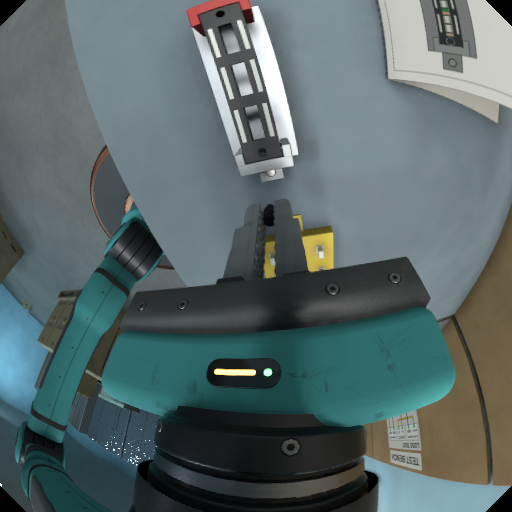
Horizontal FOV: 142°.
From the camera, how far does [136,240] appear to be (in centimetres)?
44.4

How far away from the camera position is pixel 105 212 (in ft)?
2.127

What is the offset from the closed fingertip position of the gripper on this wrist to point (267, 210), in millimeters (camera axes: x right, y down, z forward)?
(-2, -1, -4)

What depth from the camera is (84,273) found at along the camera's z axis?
1.656m

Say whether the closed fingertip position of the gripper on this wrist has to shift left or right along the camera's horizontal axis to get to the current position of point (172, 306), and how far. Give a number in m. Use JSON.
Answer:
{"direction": "left", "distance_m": 0.041}

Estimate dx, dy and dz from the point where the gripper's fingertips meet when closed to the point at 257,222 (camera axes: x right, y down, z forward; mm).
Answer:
(-9, 11, -25)

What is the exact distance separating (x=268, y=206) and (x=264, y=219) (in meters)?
0.013

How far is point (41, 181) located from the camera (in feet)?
3.125

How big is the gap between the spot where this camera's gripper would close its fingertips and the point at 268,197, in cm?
7.0

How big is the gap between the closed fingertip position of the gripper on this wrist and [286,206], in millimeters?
21

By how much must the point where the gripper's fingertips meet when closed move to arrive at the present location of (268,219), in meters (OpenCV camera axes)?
(-0.002, 0.006, -0.009)

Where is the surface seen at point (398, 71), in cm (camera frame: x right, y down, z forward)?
(12.3, -16.0, 9.6)

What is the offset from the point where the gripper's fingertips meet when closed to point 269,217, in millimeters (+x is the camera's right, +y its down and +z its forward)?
(-1, 5, -11)

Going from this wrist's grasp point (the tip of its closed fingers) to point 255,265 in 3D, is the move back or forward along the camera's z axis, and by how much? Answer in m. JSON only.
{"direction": "back", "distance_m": 0.051}

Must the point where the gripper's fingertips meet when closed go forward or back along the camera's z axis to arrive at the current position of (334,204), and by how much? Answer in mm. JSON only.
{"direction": "forward", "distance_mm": 62}

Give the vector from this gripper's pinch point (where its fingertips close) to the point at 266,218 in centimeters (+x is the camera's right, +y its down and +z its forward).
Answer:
(-0.3, 0.6, -1.0)

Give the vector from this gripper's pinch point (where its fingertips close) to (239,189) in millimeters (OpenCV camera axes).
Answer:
(-28, -38, 59)

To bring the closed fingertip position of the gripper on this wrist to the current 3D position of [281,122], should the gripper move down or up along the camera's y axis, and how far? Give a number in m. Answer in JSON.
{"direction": "up", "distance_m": 0.082}
